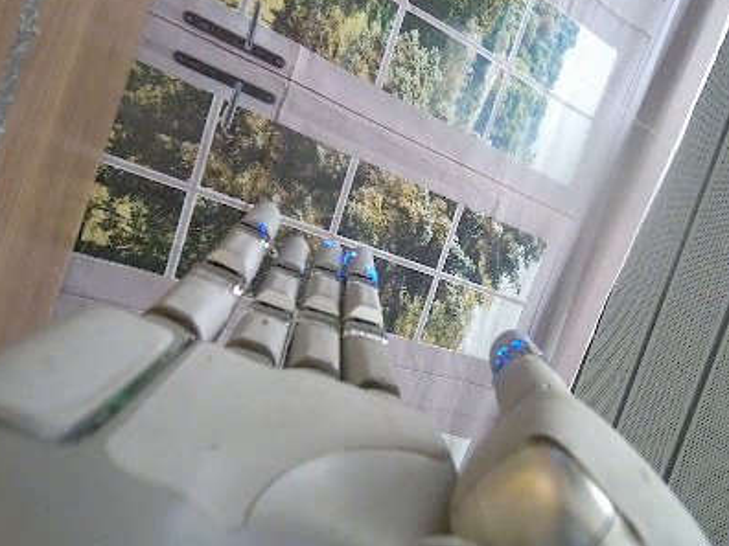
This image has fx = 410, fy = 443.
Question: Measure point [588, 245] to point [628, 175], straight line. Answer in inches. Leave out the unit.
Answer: 5.4

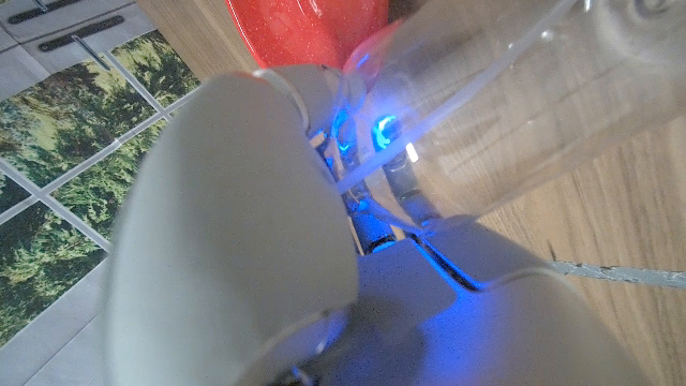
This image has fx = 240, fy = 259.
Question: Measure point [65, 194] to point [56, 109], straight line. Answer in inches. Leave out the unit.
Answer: 4.7

